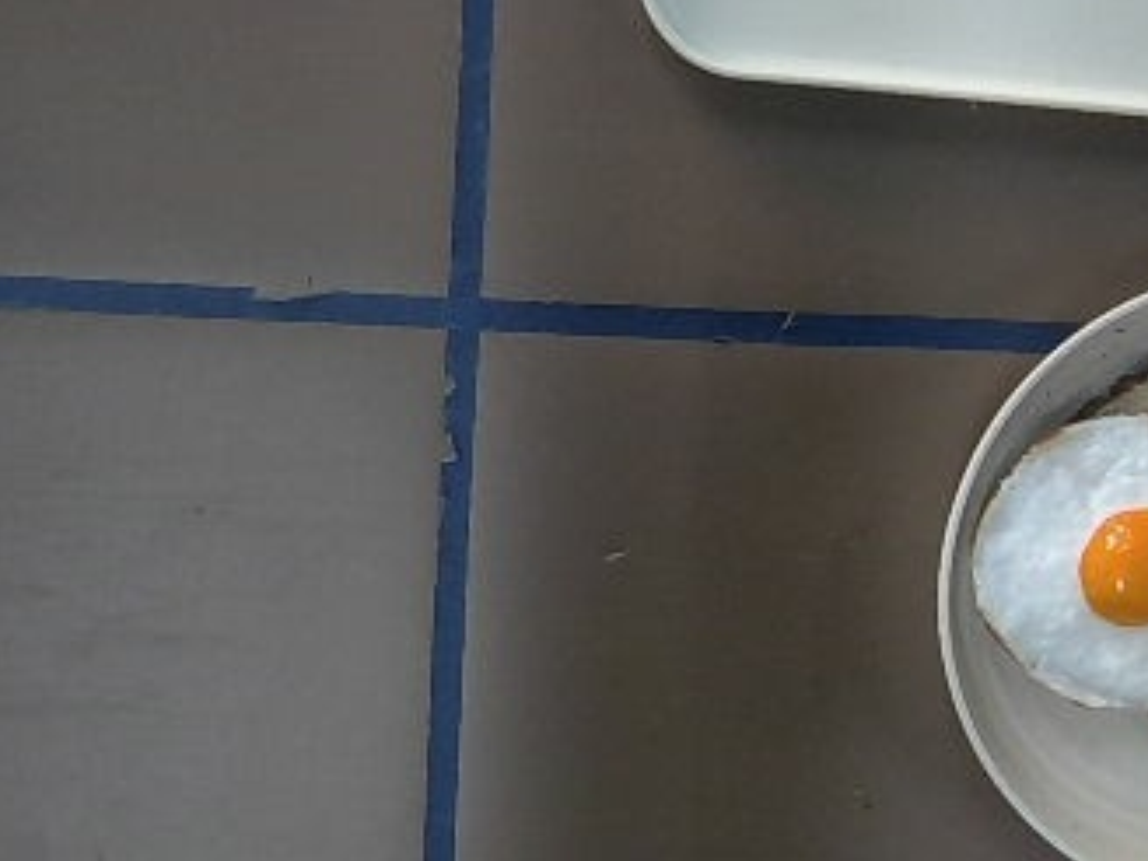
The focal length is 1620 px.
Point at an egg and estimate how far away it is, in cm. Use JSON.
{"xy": [1121, 558], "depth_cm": 48.4}
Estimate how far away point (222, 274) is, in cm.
49.8
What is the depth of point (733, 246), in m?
0.504
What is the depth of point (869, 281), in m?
0.507
